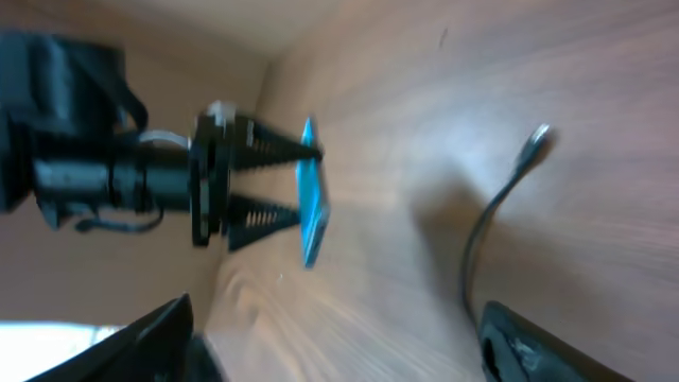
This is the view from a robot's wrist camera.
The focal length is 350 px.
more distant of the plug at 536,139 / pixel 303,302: Pixel 303,302
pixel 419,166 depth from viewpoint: 15.2 inches
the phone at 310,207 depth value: 10.5 inches
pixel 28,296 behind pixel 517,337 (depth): 27.1 inches
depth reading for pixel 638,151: 8.7 inches
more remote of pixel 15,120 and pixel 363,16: Pixel 363,16
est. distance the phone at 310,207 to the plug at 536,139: 7.5 inches
